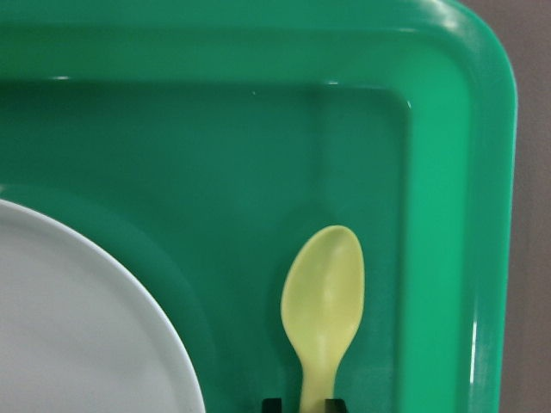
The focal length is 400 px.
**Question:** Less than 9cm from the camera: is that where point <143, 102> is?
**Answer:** no

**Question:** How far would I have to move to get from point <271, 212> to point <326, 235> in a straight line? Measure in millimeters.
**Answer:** 24mm

